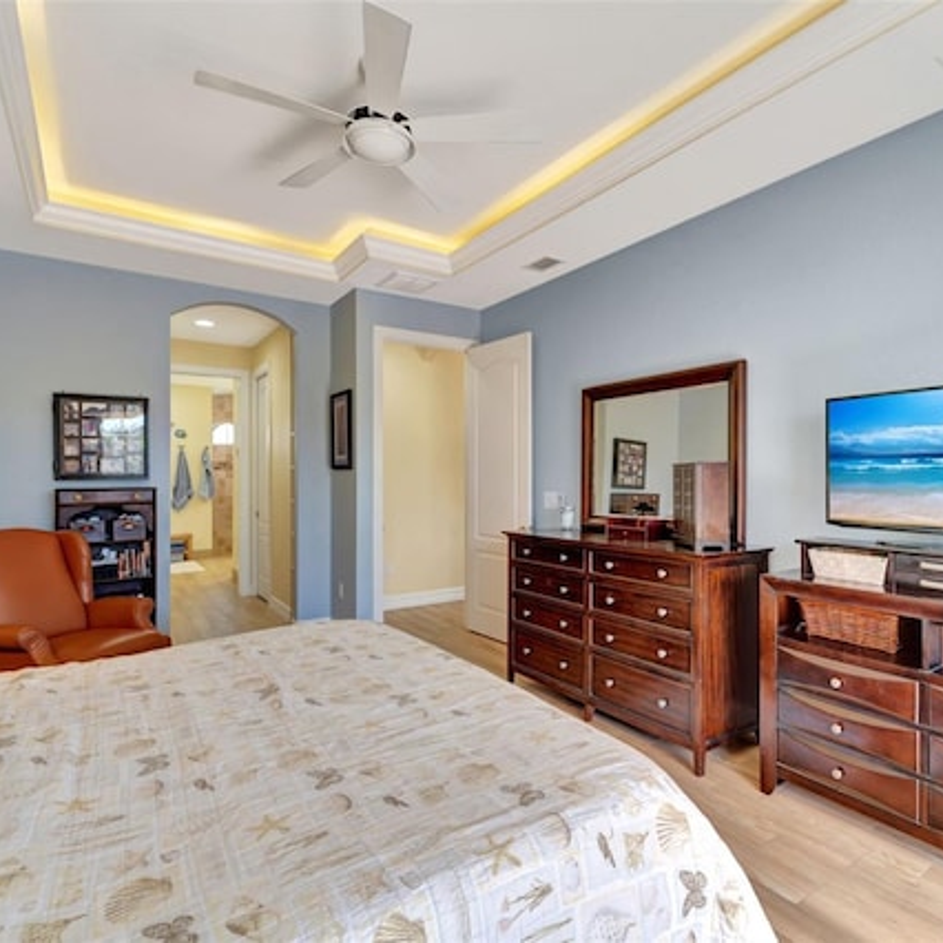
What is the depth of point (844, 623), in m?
2.219
